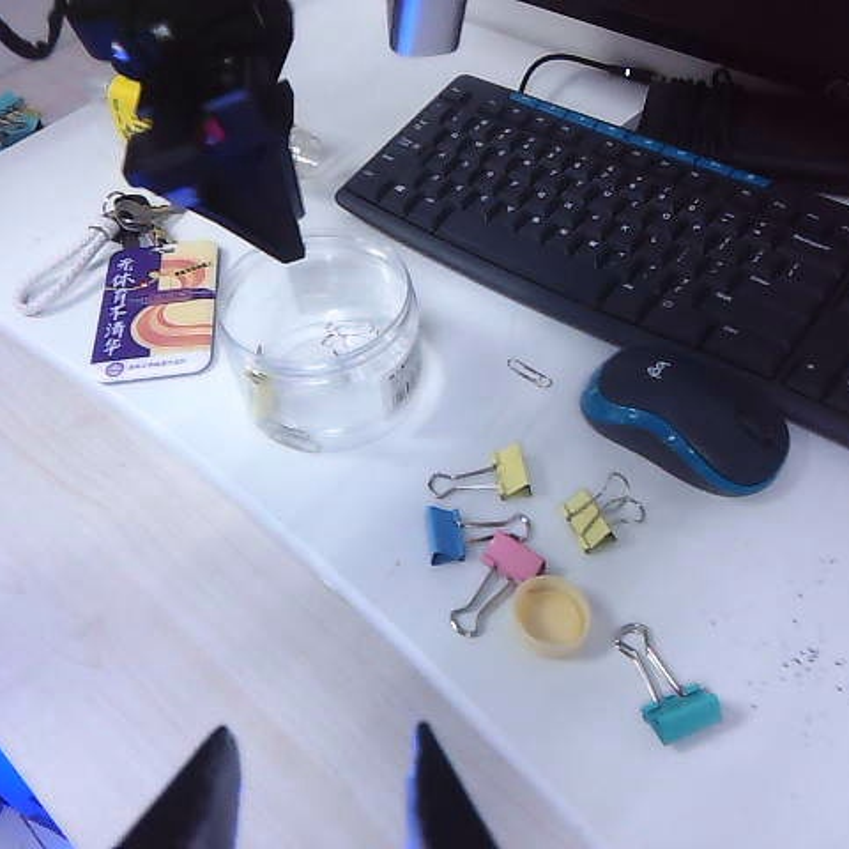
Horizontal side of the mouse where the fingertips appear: left
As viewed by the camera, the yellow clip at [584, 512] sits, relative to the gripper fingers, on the right.
